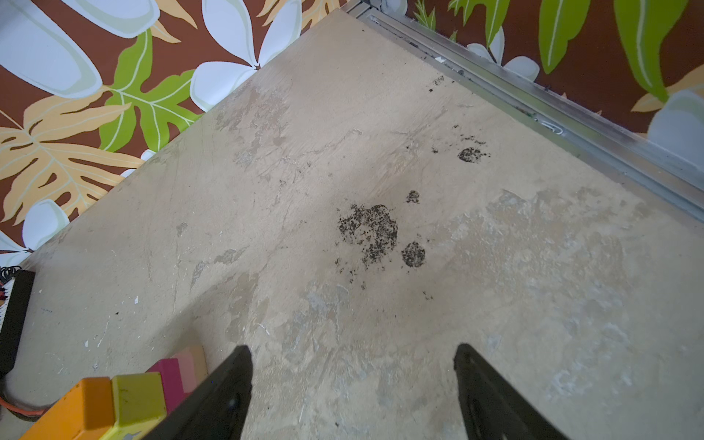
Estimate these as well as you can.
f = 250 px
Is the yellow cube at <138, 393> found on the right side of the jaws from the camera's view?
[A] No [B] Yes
A
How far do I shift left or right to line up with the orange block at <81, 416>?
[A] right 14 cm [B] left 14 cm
B
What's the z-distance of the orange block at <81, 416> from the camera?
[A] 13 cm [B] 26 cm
A
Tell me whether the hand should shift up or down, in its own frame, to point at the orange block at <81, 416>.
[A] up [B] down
B
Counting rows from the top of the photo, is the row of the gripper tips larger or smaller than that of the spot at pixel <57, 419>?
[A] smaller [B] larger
A
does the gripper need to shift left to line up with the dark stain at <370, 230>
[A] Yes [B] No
B
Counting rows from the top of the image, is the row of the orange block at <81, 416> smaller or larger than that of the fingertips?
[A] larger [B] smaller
A
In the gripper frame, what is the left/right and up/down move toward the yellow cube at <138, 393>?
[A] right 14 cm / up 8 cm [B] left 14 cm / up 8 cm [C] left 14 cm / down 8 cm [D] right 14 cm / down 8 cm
C
